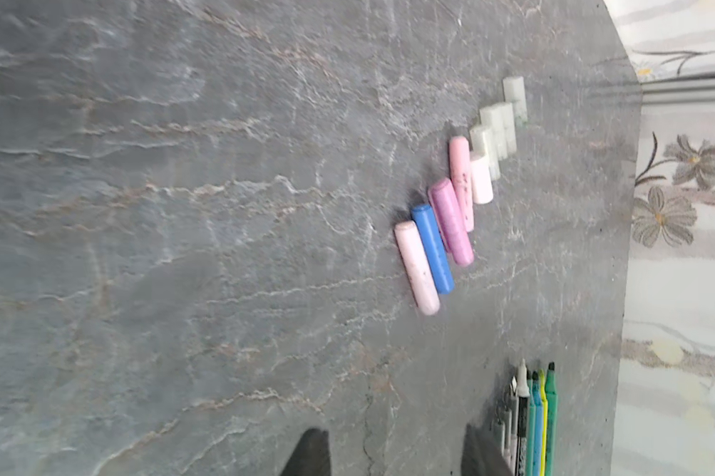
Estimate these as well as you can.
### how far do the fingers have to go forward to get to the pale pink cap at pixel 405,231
0.161m

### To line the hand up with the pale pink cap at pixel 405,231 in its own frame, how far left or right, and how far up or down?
Right by 0.009m, then down by 0.056m

